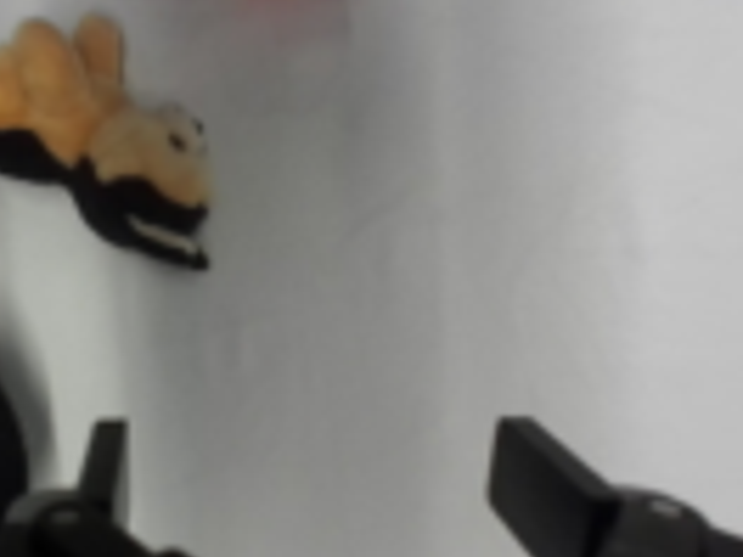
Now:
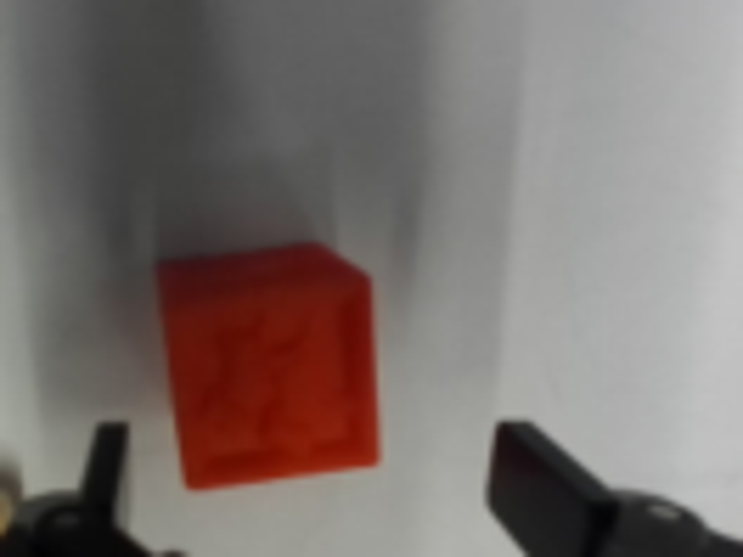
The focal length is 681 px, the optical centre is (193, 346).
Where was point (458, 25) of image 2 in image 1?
out of view
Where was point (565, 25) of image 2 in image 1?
out of view
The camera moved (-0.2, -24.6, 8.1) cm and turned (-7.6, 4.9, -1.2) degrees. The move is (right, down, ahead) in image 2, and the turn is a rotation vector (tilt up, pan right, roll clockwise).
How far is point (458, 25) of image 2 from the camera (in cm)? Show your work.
In image 1: out of view, so can't triangulate
Estimated depth ~ 20.4 cm
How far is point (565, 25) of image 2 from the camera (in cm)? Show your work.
In image 1: out of view, so can't triangulate
Estimated depth ~ 20.6 cm
